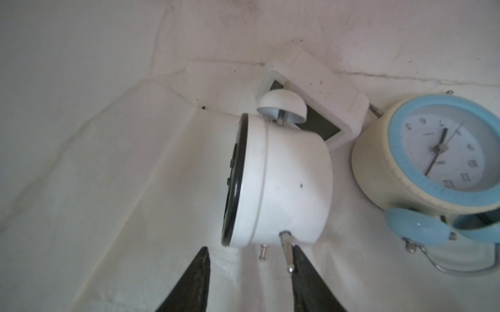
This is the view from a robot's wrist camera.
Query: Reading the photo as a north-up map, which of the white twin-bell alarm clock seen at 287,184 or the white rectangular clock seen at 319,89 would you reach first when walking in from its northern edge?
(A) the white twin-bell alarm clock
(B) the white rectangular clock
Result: (B)
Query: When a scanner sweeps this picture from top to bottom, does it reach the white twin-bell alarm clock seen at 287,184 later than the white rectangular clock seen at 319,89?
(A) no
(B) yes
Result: (B)
